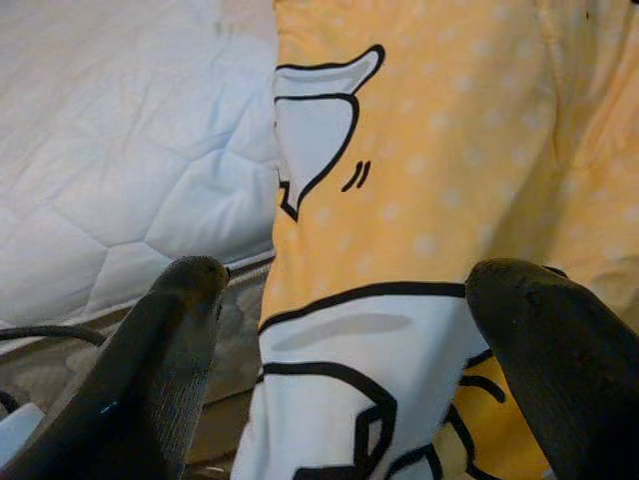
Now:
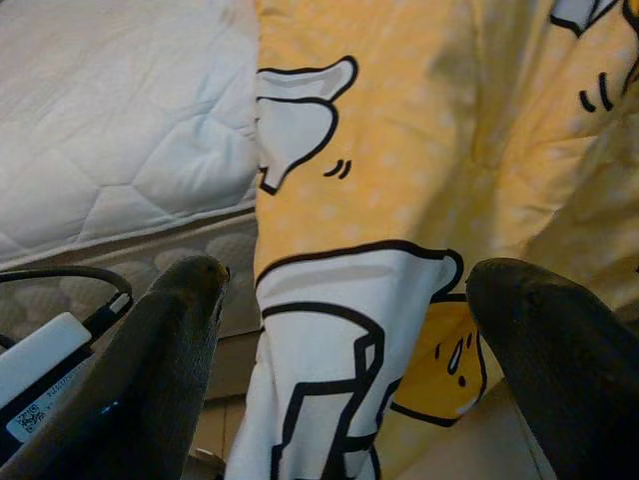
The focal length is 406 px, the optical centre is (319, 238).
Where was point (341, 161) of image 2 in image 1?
moved
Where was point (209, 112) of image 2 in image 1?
[226, 146]
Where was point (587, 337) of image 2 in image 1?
on the gripper
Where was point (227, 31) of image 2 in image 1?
[228, 50]
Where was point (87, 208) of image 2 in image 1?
[93, 273]
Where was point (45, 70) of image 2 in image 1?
[16, 115]
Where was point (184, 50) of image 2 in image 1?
[181, 76]
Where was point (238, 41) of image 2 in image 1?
[245, 60]
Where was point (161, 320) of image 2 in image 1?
on the gripper
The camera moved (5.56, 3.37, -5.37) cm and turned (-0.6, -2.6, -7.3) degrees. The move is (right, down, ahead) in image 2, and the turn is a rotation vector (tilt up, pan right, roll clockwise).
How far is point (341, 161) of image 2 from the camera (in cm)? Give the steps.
Match in image 1: it moved, so can't triangulate
Depth: about 23.5 cm
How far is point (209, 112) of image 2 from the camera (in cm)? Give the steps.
Match in image 1: (226, 146)
Lens distortion: small
Corrected for the turn = (226, 146) rotated by (0.6, 2.6, 7.3) degrees = (258, 132)
Parallax in x = 258 - 209 = 49 px
Pixels from centre = 258 - 319 = -61 px
Depth = (focal length * move right - pixels from centre * move ahead) / parallax = (406 * 5.56 - (-61) * (-5.37)) / 49 = (2257.36 - 327.57) / 49 = 1929.79 / 49 = 39.4 cm
